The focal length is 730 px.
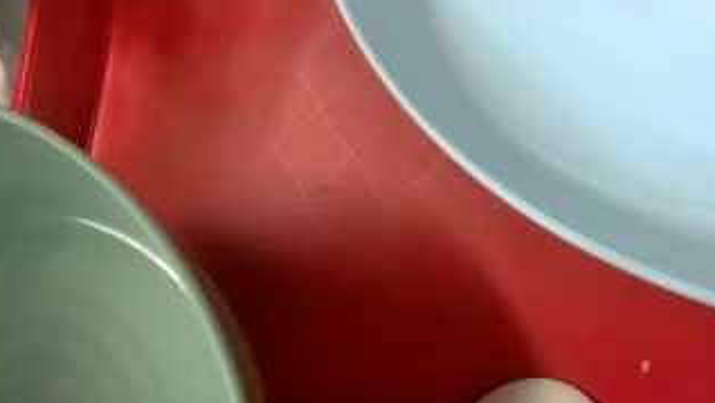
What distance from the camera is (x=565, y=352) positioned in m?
0.118

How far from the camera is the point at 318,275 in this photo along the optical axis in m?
0.141

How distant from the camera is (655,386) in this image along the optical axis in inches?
4.42

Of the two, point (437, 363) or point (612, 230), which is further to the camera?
point (437, 363)

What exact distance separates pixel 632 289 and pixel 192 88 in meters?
0.099

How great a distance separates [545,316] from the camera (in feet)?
0.396

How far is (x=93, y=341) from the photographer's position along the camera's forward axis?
13.5 cm

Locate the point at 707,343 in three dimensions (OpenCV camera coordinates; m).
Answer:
(0.049, 0.020, 0.110)

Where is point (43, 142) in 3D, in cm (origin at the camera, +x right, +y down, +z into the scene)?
(-4.6, -0.9, 10.2)

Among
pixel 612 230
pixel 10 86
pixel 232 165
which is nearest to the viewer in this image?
pixel 612 230

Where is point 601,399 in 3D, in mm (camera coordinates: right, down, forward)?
(36, 30, 115)

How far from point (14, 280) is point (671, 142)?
0.117 metres

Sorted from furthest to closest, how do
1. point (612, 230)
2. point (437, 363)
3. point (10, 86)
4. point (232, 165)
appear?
point (10, 86), point (232, 165), point (437, 363), point (612, 230)

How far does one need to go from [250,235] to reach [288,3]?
0.049 metres

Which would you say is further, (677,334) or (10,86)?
(10,86)

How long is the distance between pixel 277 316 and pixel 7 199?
0.056 meters

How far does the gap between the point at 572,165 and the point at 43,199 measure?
8.9 centimetres

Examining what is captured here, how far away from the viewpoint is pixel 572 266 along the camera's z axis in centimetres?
12.0

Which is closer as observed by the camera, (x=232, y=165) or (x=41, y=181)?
(x=41, y=181)

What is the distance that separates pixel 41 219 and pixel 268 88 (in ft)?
0.174

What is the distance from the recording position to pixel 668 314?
0.113 metres

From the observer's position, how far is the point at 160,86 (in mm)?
167

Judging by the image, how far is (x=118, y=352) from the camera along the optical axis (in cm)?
13.4
